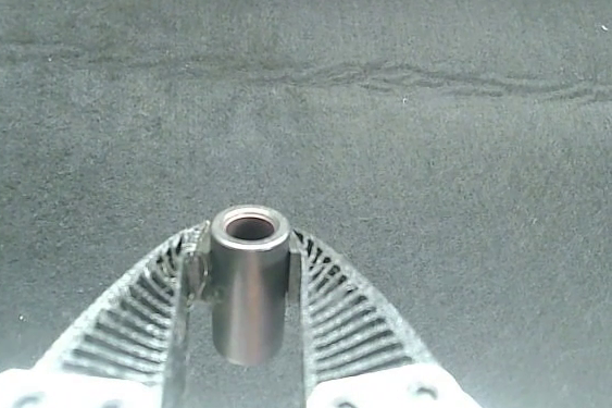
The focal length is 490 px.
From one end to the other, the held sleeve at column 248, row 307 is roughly 43 millimeters.
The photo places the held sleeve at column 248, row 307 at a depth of 123 millimeters.
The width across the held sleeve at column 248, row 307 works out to 20 millimeters.
